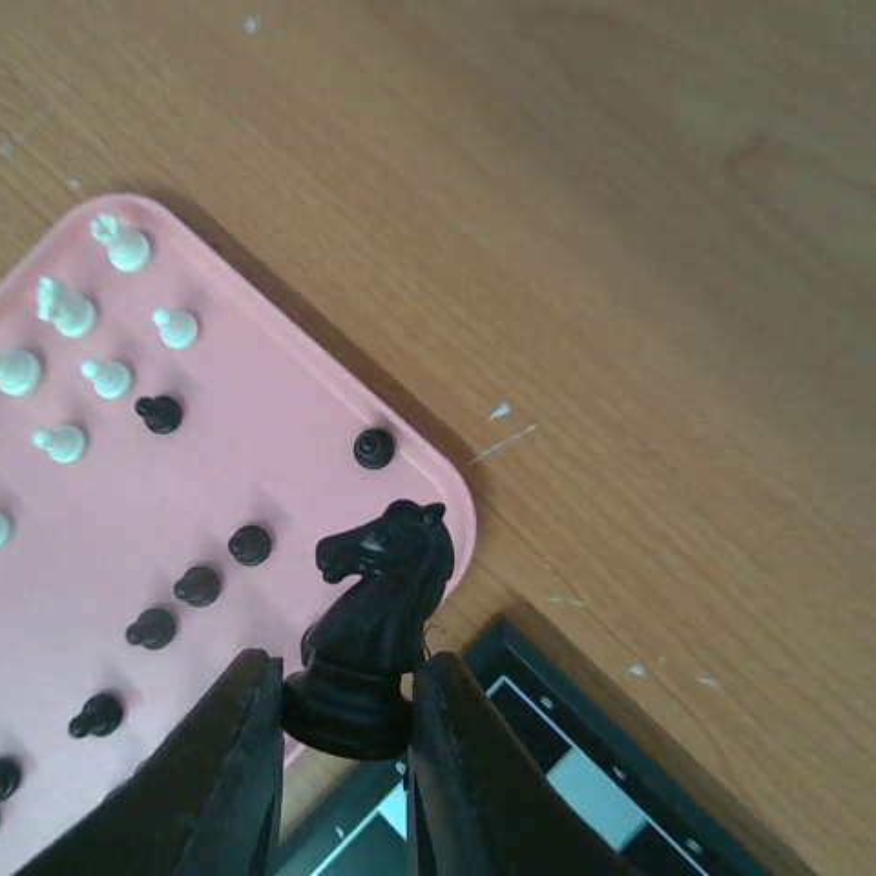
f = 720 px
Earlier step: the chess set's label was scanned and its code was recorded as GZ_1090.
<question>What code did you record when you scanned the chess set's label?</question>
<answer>The code I recorded was GZ_1090.</answer>
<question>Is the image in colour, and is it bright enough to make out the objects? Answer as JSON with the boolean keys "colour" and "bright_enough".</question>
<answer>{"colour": true, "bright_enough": true}</answer>
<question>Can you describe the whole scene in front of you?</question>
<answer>My gripper is holding a black chess knight above a wooden surface. A pink tray with small black and white chess pieces is on the left, and part of a dark-framed chessboard is visible at the bottom.</answer>
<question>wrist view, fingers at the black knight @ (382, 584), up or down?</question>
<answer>up</answer>
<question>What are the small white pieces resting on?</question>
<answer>A pink tray</answer>
